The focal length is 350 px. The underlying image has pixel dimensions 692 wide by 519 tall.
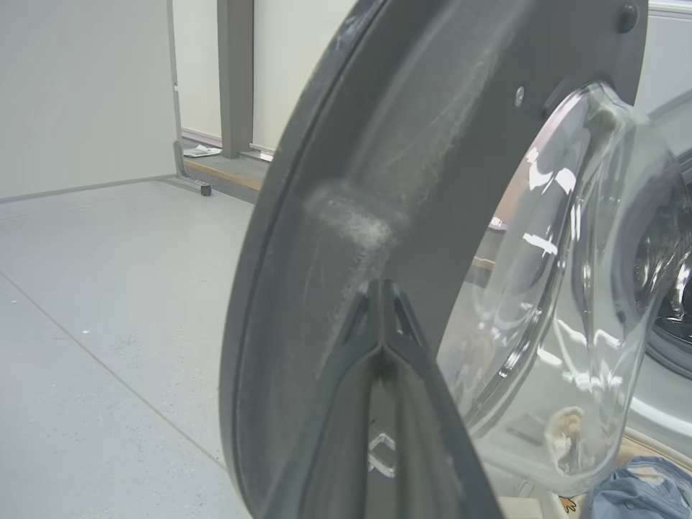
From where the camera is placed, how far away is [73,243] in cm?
128.0

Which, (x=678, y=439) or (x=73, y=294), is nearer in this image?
(x=678, y=439)

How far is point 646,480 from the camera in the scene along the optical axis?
15.43 inches

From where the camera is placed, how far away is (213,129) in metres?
2.115

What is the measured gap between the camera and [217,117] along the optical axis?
2.057m

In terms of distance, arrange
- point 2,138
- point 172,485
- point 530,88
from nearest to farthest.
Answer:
1. point 530,88
2. point 172,485
3. point 2,138

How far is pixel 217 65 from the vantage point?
189.4 centimetres

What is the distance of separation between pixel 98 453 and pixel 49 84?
4.543ft

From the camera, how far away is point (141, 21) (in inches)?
56.64

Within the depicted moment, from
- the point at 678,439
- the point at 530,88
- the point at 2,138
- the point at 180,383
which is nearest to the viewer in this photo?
the point at 530,88

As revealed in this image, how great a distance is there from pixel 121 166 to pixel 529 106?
6.252ft

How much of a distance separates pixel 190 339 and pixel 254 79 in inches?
59.45

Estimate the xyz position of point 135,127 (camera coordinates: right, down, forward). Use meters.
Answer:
(-0.916, -0.578, 1.624)

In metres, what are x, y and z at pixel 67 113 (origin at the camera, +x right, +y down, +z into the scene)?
(-1.071, -0.564, 1.439)

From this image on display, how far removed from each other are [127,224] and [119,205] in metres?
0.241

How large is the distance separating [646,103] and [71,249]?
152.5 cm

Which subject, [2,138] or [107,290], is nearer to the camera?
[107,290]

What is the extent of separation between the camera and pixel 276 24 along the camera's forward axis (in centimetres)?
167.5

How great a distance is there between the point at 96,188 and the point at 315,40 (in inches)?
46.08

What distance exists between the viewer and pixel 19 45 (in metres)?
1.247

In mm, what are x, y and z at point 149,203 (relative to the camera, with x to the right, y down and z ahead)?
(-869, -249, 1669)

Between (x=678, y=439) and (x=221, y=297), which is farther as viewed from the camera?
(x=221, y=297)

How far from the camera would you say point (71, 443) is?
2.097 feet
